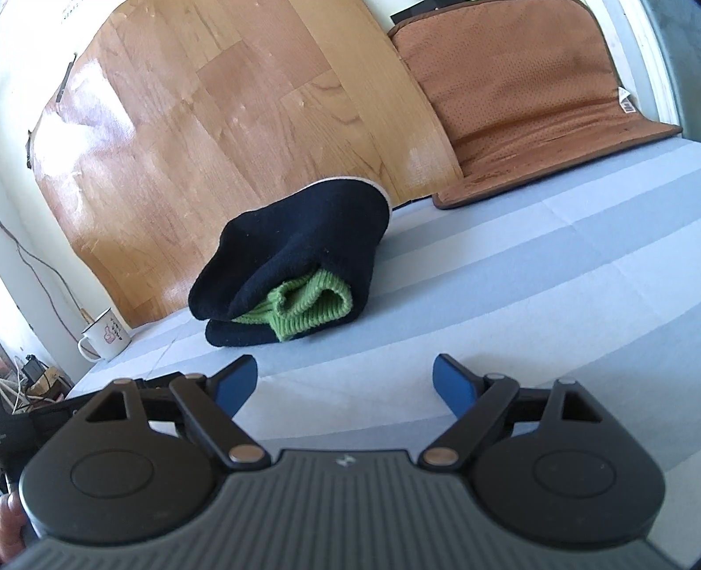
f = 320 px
From where the camera is, is pixel (361, 41) the more distant one compared to pixel (506, 201)? Return a boolean.
True

Distance of pixel (210, 156) from the lens?
48.5 cm.

What's the depth to pixel (422, 368)?
18.5 cm.

What depth would a depth sensor at the camera report for pixel (165, 128)?
45.6 cm.

How far into the scene is pixel (109, 344), counting from the camera?
56.3 cm.

Guess how far pixel (524, 159) is from the lens.
36.1 cm.

